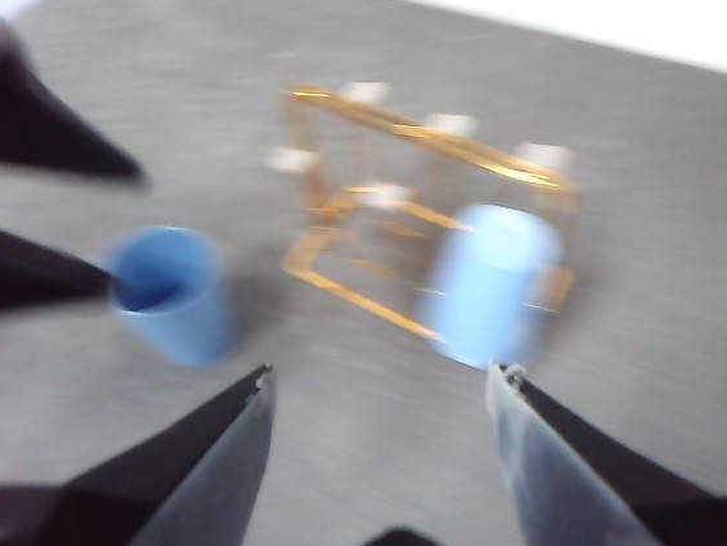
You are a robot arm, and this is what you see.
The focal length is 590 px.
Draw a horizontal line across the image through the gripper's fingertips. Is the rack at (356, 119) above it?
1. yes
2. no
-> 1
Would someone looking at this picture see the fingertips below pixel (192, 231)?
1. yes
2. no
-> 1
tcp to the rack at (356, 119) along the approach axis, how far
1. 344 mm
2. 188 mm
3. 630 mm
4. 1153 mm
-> 1
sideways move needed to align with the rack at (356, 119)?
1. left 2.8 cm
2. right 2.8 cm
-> 1
